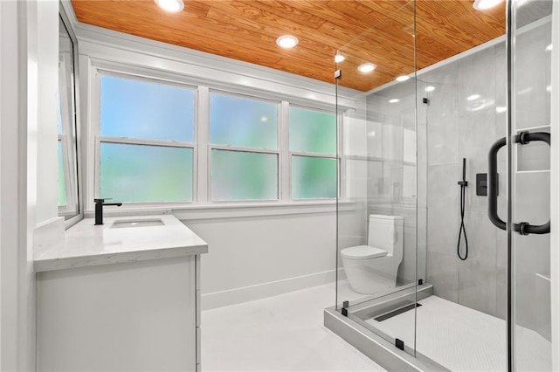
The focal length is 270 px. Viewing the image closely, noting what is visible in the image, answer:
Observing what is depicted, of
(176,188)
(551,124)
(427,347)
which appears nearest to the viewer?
(551,124)

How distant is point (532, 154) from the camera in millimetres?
884

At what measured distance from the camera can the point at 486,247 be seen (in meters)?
2.28

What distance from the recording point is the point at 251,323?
2.21 metres

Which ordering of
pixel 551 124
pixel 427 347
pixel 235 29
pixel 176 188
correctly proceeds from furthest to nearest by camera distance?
pixel 176 188 → pixel 235 29 → pixel 427 347 → pixel 551 124

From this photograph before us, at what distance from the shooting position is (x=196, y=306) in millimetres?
1070

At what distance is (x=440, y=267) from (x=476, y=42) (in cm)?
198

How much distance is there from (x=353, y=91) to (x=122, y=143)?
2.11 metres

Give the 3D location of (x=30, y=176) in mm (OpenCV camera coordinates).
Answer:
(-781, -29, 840)

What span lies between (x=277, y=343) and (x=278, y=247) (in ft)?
3.41

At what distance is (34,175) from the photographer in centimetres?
88

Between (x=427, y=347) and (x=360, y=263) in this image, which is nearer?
(x=427, y=347)

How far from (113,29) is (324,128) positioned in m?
2.29

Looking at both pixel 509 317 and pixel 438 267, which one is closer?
pixel 509 317

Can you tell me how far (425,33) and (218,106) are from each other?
74.7 inches

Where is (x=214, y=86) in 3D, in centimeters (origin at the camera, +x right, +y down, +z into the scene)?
(-63, -97, 259)

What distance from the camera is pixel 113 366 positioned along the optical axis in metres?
0.95

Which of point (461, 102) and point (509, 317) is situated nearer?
point (509, 317)

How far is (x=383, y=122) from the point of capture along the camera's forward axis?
242 cm

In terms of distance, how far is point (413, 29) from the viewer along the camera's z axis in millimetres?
2027

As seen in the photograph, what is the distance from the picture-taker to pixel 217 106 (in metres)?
2.67

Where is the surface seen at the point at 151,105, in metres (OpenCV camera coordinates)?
(-1.14, -0.72, 2.40)

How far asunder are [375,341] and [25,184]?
1977mm
